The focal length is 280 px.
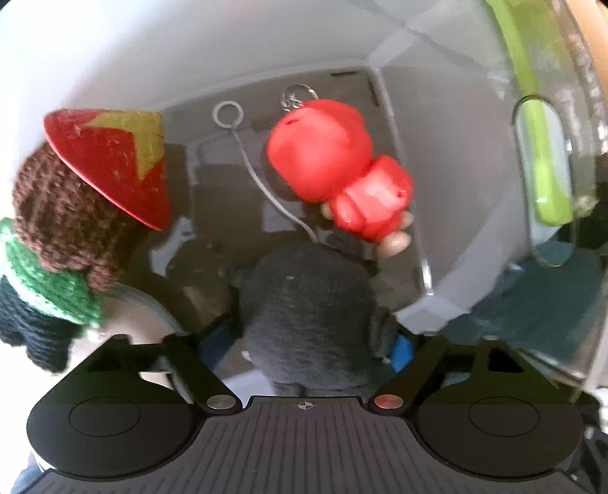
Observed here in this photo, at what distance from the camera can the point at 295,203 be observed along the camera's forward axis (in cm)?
27.7

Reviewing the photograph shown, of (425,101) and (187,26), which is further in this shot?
(425,101)

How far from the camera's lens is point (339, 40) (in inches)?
10.05

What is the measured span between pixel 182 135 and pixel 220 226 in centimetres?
9.6

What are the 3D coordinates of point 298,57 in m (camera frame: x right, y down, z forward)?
(-0.004, -0.204, 0.249)

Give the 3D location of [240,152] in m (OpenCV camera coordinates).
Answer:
(-0.058, -0.094, 0.254)

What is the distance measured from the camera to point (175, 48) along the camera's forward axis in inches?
8.46

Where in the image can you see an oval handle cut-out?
(543, 182)

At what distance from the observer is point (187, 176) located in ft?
0.806

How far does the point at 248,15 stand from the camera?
225mm

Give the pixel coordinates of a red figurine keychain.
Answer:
[338,171]

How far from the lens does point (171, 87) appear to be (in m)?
0.224

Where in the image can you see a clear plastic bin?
(437, 213)

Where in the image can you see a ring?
(228, 114)

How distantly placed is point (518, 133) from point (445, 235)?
25.5 centimetres

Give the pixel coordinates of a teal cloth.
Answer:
[543,304]

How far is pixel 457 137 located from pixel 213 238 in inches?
12.89

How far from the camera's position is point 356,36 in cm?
25.9

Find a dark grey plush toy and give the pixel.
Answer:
(304,315)

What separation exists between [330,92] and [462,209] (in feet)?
0.746

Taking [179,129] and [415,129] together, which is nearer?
[179,129]

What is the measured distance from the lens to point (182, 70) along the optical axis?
22.3 cm

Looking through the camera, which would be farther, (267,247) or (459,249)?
(459,249)
